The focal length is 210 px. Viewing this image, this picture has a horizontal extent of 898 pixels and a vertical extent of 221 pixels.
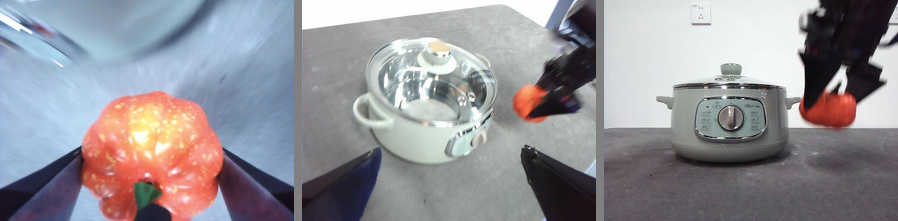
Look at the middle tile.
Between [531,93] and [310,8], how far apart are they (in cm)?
66.9

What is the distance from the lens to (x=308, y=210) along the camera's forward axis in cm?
7.2

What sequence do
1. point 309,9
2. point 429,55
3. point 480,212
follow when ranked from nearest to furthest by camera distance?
point 429,55, point 480,212, point 309,9

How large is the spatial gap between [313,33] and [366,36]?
153 mm

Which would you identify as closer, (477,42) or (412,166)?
(412,166)

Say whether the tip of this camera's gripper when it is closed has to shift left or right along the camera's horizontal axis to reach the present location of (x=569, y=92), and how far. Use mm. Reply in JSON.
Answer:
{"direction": "right", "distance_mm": 196}

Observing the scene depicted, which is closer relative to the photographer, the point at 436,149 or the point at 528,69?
the point at 436,149

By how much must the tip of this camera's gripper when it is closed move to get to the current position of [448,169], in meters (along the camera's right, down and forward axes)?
(-0.007, 0.090, 0.286)

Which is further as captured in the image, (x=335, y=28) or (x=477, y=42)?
(x=477, y=42)

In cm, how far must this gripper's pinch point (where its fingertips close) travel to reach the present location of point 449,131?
19.3

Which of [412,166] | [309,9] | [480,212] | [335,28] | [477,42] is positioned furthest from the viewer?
[477,42]

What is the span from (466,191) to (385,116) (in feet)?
0.67

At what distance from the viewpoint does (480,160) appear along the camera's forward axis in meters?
0.45

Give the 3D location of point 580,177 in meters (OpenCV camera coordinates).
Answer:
(0.055, 0.029, 0.090)

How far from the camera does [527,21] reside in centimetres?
102.2

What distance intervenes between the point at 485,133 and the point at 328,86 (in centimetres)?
39.9

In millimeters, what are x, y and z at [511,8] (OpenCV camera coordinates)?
(311, -537, 1108)

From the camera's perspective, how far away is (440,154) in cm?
36.1

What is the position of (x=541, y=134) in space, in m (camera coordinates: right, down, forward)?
(0.225, 0.059, 0.530)

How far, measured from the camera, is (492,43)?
80.6 cm

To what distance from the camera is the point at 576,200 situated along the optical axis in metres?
0.09

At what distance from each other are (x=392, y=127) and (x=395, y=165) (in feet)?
0.36

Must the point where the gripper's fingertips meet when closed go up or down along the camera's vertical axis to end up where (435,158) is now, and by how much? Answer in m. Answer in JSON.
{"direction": "down", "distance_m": 0.058}

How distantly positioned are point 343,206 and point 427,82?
1.385ft

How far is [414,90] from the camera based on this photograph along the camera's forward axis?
50.4 cm

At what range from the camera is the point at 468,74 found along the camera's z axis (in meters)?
0.47

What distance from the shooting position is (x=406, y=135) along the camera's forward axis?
33.3 centimetres
